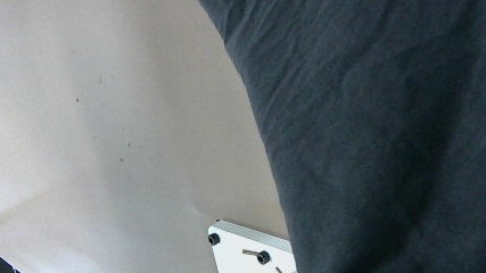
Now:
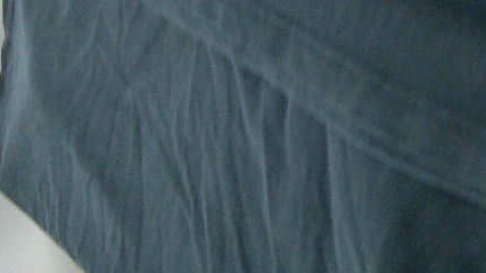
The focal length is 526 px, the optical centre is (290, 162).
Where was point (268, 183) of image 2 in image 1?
out of view
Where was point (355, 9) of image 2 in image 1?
out of view
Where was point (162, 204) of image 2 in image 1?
out of view
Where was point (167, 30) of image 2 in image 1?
out of view
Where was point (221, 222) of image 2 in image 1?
out of view
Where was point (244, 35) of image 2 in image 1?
out of view
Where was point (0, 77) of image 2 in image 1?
out of view
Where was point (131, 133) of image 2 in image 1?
out of view
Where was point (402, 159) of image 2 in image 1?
out of view
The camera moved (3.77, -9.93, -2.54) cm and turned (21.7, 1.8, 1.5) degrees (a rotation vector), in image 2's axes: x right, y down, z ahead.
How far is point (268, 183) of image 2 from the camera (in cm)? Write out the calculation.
Same point in image 1: out of view, so can't triangulate
Depth by eye ~ 27.9 cm
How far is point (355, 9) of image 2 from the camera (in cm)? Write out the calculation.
Same point in image 1: out of view, so can't triangulate
Depth by eye ~ 23.5 cm
